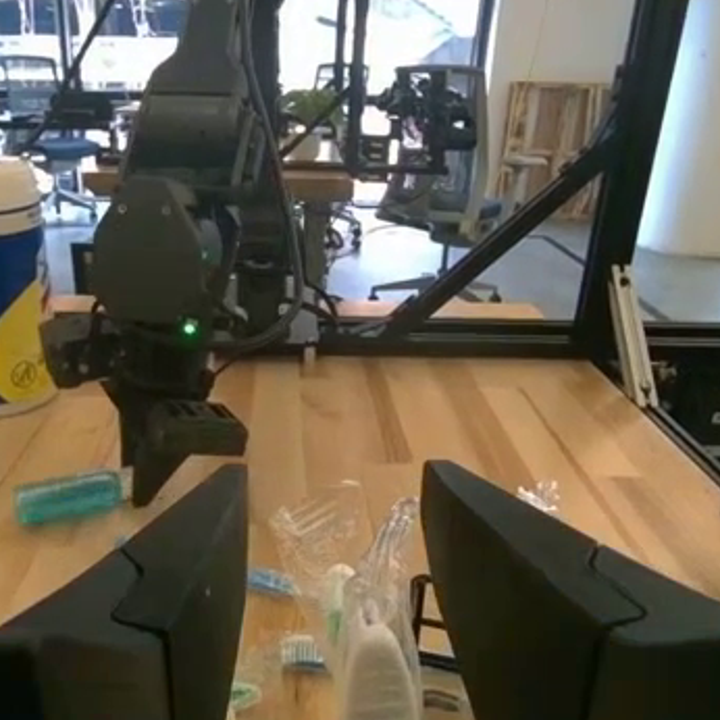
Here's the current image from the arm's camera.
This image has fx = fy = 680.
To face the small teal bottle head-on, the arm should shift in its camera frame down.
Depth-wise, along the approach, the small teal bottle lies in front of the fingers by 12.2 inches.
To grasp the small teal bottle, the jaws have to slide left.
